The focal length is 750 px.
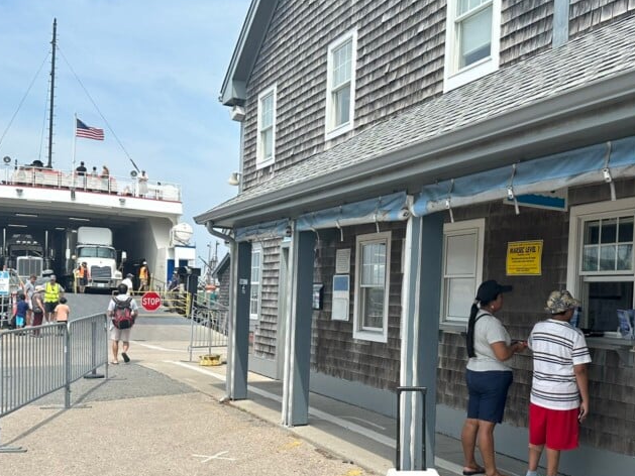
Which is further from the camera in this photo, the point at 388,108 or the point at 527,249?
the point at 388,108

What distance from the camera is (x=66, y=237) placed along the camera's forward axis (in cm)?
4415

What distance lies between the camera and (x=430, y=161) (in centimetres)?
590

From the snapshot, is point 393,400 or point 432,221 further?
point 393,400

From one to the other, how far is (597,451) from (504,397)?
926mm

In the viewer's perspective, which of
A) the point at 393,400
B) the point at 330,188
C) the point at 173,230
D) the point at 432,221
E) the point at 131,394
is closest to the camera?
the point at 432,221

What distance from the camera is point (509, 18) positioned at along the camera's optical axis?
8131 millimetres

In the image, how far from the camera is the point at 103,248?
37355mm

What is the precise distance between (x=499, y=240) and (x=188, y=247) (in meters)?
33.6

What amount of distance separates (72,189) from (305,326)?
30737mm

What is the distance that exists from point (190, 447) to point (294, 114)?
24.6 ft

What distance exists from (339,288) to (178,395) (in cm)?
305

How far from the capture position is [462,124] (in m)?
5.66

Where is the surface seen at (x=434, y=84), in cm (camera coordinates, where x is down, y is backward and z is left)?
(-195, -947, -149)

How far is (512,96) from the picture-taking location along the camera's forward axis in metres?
5.81

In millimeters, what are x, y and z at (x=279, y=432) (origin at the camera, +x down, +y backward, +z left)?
(2269, -8688, 444)

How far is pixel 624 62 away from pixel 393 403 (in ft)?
19.7

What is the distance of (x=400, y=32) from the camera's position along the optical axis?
10403 millimetres

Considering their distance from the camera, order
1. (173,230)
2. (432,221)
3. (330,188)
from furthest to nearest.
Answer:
(173,230) → (330,188) → (432,221)

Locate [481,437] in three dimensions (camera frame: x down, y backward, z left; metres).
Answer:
(1.71, -6.28, -1.41)

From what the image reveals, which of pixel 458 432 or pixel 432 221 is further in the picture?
pixel 458 432

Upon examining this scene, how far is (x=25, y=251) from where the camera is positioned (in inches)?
1526

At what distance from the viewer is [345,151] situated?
30.4 feet
